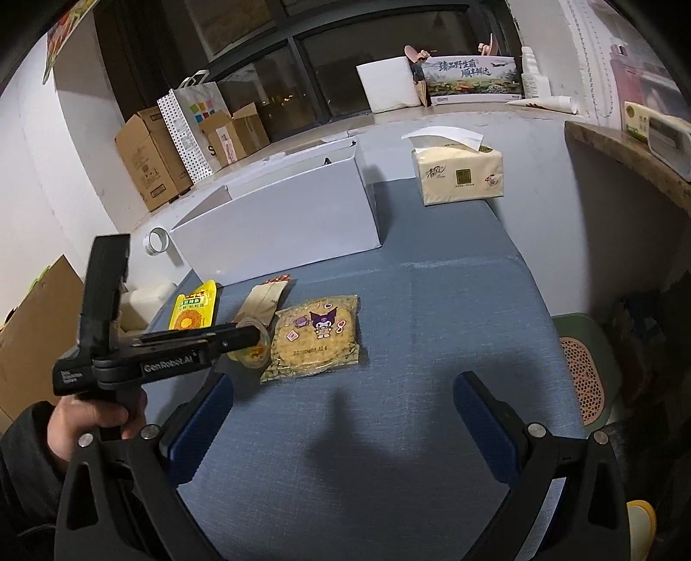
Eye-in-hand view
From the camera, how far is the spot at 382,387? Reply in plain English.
The camera sees the spot at 382,387 at a depth of 19.1 centimeters.
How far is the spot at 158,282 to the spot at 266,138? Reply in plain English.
The straight-line distance between the spot at 158,282 and the spot at 266,138 is 72.9 centimeters.
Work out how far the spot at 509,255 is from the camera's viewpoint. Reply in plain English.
Looking through the camera, the spot at 509,255 is about 24.8 centimeters away.
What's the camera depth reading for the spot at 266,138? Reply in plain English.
The spot at 266,138 is at a depth of 92.1 centimeters.
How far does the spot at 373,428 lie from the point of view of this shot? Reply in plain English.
The spot at 373,428 is at a depth of 16.8 centimeters.
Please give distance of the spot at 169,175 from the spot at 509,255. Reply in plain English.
The distance of the spot at 169,175 from the spot at 509,255 is about 102.7 centimeters.
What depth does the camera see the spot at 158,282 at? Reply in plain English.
The z-distance from the camera to the spot at 158,282 is 87.8 centimeters.
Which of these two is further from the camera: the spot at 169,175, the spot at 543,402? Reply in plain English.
Measured from the camera, the farther of the spot at 169,175 and the spot at 543,402 is the spot at 169,175.
